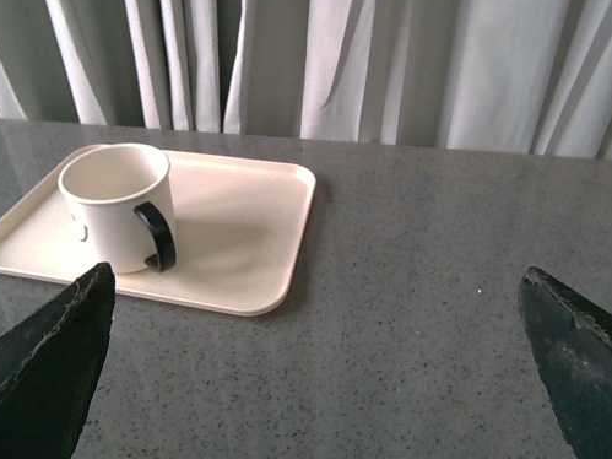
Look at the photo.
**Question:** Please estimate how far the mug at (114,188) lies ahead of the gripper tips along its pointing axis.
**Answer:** 31.1 cm.

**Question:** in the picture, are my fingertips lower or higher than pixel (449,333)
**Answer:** Higher.

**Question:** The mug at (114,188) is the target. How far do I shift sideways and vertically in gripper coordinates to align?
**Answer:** 16.2 cm to the left; 17.4 cm down.

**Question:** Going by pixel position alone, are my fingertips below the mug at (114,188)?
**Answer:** Yes.

